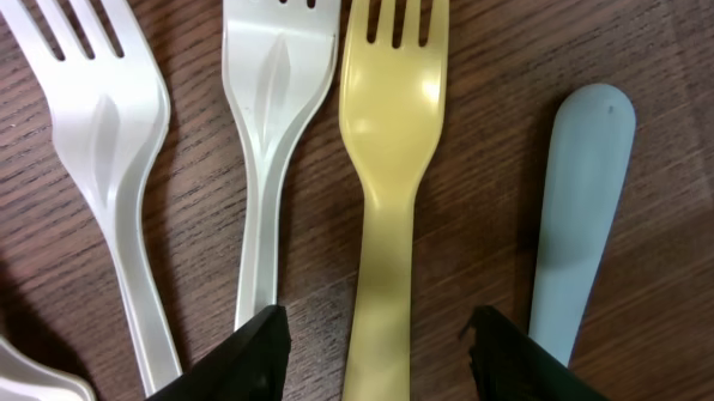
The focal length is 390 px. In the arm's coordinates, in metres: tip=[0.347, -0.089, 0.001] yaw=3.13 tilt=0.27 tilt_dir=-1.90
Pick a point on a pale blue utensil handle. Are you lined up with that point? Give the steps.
Pale blue utensil handle: pixel (594, 125)
Spot straight below the gripper: (377, 310)
Gap right in the image ≈ 0.054 m
Gap up in the image ≈ 0.049 m
Image right, in the arm's axes = (cos(yaw), sin(yaw)) = (cos(3.13), sin(3.13)) = (-1.000, 0.012)
Image up, in the arm's axes = (-sin(yaw), cos(yaw)) = (-0.012, -1.000)
Move = gap right * image right + gap up * image up = 0.054 * (-1.000, 0.012) + 0.049 * (-0.012, -1.000) = (-0.055, -0.048) m
Goal = tip + move = (0.347, -0.089) + (-0.055, -0.048) = (0.292, -0.137) m
Distance to move = sqrt((-0.055)^2 + (-0.048)^2) = 0.073 m
Lined up (within 0.02 m)? 0.073 >= 0.02, so no
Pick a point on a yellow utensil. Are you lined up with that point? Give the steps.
Yellow utensil: pixel (392, 77)
Spot straight below the gripper: (377, 310)
Gap right in the image ≈ 0.003 m
Gap up in the image ≈ 0.060 m
Image right, in the arm's axes = (cos(yaw), sin(yaw)) = (cos(3.13), sin(3.13)) = (-1.000, 0.012)
Image up, in the arm's axes = (-sin(yaw), cos(yaw)) = (-0.012, -1.000)
Move = gap right * image right + gap up * image up = 0.003 * (-1.000, 0.012) + 0.060 * (-0.012, -1.000) = (-0.004, -0.060) m
Goal = tip + move = (0.347, -0.089) + (-0.004, -0.060) = (0.343, -0.149) m
Distance to move = sqrt((-0.004)^2 + (-0.060)^2) = 0.060 m
Lined up (within 0.02 m)? 0.060 >= 0.02, so no
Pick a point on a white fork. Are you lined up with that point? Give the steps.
White fork: pixel (104, 91)
Spot straight below the gripper: (377, 310)
Gap right in the image ≈ -0.063 m
Gap up in the image ≈ 0.055 m
Image right, in the arm's axes = (cos(yaw), sin(yaw)) = (cos(3.13), sin(3.13)) = (-1.000, 0.012)
Image up, in the arm's axes = (-sin(yaw), cos(yaw)) = (-0.012, -1.000)
Move = gap right * image right + gap up * image up = -0.063 * (-1.000, 0.012) + 0.055 * (-0.012, -1.000) = (0.062, -0.056) m
Goal = tip + move = (0.347, -0.089) + (0.062, -0.056) = (0.409, -0.145) m
Distance to move = sqrt(0.062^2 + (-0.056)^2) = 0.084 m
Lined up (within 0.02 m)? 0.084 >= 0.02, so no
